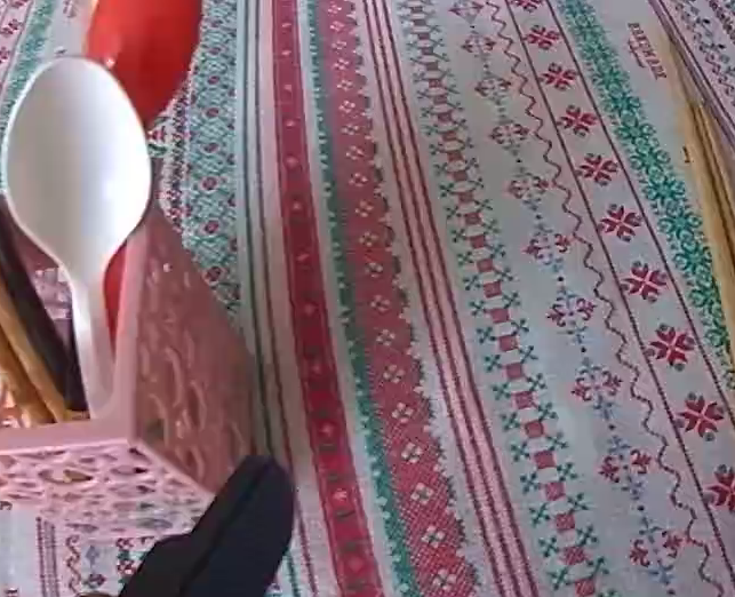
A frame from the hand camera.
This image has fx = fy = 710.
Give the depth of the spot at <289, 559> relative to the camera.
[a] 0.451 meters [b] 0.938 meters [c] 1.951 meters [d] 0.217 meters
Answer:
d
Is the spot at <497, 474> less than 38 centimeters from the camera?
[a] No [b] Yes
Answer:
b
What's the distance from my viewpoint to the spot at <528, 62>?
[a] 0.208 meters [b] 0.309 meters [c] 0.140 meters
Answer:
b
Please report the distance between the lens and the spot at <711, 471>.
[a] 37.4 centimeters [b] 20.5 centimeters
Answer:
b
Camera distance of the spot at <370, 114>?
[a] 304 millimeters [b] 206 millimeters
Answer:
a
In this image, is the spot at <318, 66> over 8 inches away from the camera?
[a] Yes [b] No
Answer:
a
